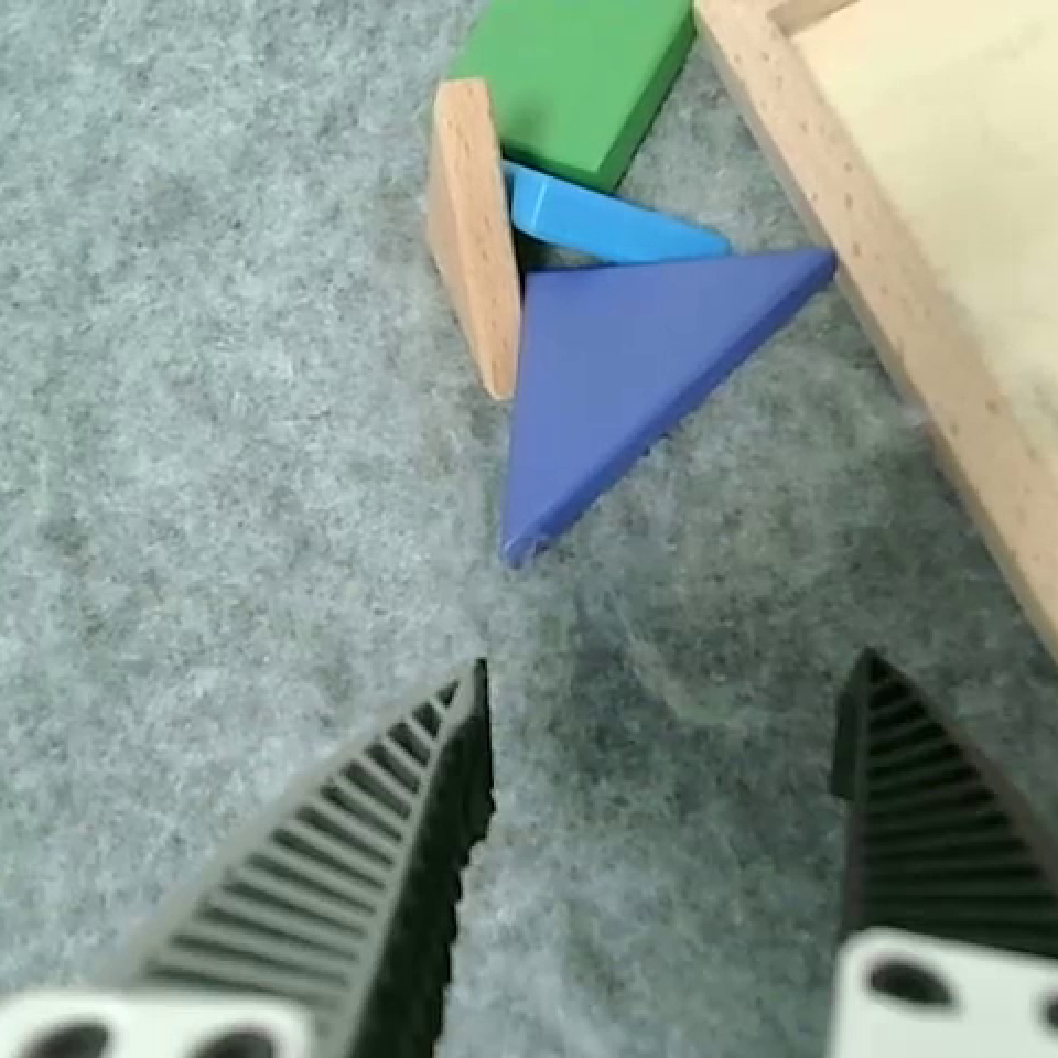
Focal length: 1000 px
### If you rotated the image a half turn, which side of the tan triangle at (x=468, y=214) would the dark blue triangle at (x=629, y=342) be on, left or right? Format: JSON
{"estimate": "left"}

### A vertical partition drawn in the image halfway between the dark blue triangle at (x=629, y=342) and the tan triangle at (x=468, y=214) splits the picture in two. Which part holds the dark blue triangle at (x=629, y=342): left or right? Format: JSON
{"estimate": "right"}

